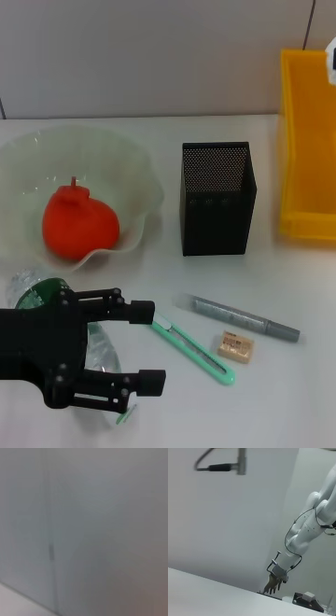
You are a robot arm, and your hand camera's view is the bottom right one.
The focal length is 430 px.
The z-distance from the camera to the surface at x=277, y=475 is 80.1 cm.
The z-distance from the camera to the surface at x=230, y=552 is 82.7 cm.
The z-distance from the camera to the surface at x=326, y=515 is 191.7 cm.
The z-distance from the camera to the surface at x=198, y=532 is 81.9 cm.
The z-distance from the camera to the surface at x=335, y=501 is 191.5 cm.
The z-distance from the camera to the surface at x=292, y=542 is 198.1 cm.
